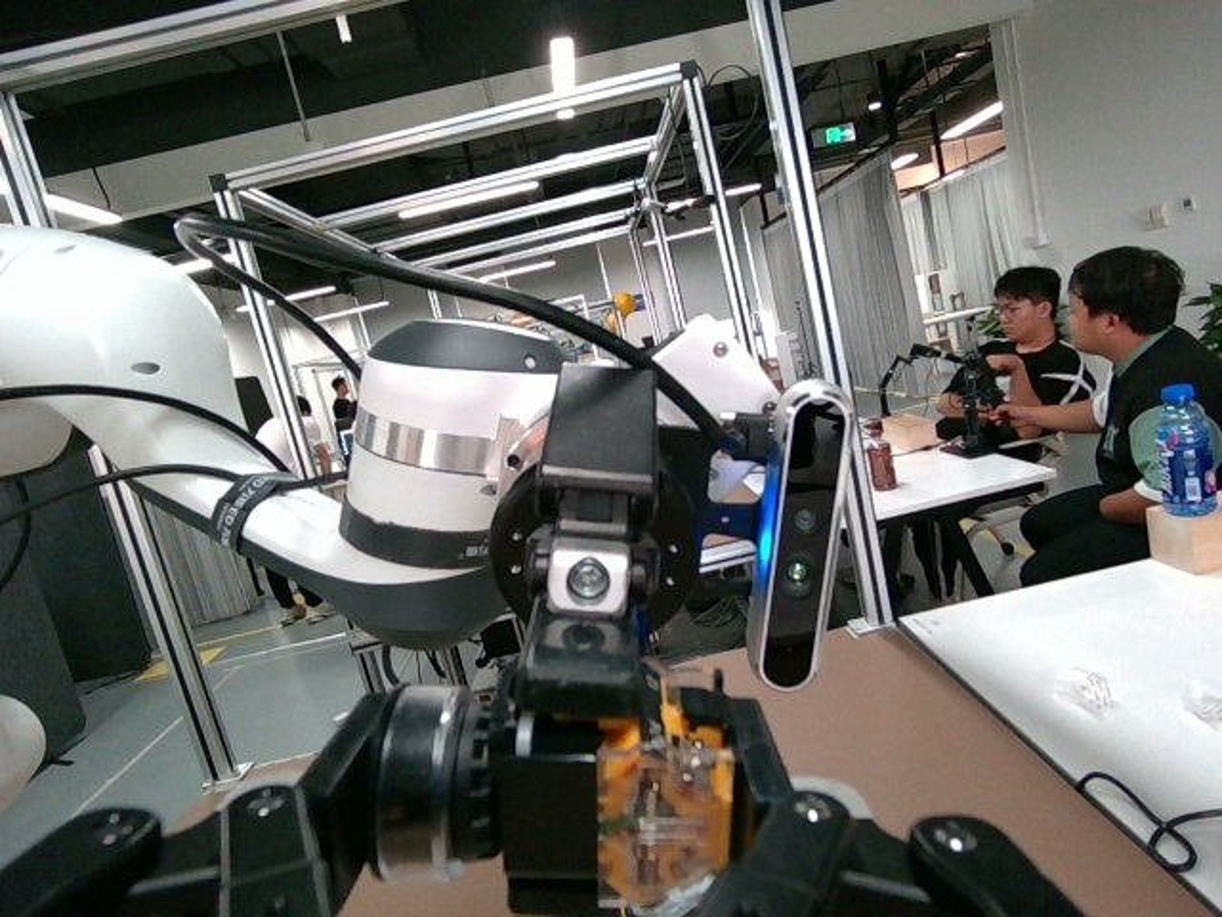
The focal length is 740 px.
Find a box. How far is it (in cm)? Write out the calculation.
Pixel: (1186, 543)
Edge pixels: (1183, 518), (1183, 570)
Span in pixels = 570 - 518 = 52 px
True span ≈ 8.9 cm
Depth = focal length * true span / span in pixels = 740 * 8.9 / 52 = 126.7 cm
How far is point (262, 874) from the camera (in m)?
0.091
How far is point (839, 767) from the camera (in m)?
0.916
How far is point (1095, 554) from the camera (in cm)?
182.6
